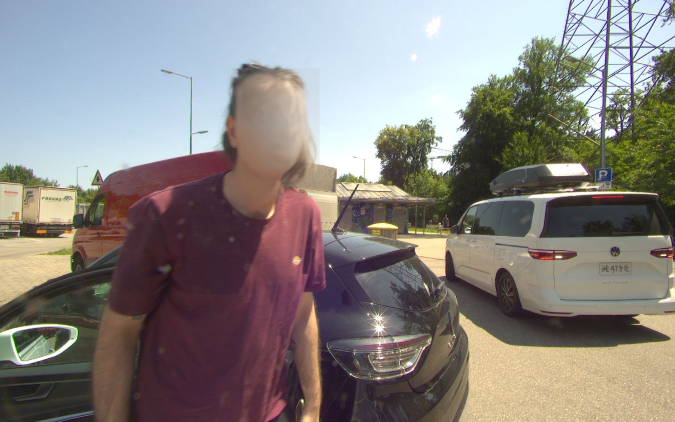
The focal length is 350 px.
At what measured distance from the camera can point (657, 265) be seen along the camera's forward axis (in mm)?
4405

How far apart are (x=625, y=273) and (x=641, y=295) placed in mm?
330

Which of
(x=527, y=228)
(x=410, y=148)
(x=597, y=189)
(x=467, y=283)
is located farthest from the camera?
(x=410, y=148)

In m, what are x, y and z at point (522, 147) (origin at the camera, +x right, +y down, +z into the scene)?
(17.12, -6.23, 32.00)

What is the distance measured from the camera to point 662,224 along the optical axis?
4395 mm

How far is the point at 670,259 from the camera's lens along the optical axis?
443 centimetres

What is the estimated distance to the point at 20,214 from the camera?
83.5 feet

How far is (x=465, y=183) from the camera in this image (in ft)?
164

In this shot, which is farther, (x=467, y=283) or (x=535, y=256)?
(x=467, y=283)

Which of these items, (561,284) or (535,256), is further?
(535,256)

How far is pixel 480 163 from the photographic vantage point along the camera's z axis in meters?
51.3

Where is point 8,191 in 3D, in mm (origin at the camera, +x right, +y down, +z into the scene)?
(-23718, -1801, 24842)

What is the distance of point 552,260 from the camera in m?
4.51

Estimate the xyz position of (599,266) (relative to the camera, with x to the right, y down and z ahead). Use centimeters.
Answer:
(337, 60, 445)

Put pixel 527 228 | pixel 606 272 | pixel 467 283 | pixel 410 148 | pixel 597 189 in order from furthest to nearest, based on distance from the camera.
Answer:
pixel 410 148
pixel 467 283
pixel 597 189
pixel 527 228
pixel 606 272

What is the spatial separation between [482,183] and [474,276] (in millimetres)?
46346

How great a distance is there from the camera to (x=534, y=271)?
466 cm

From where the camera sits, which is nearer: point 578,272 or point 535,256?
point 578,272

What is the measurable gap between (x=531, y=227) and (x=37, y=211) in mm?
34782

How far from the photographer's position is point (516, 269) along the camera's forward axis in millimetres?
5080

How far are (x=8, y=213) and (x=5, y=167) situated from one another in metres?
56.6

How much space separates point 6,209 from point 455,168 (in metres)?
52.6

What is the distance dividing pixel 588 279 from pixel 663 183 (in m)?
13.3
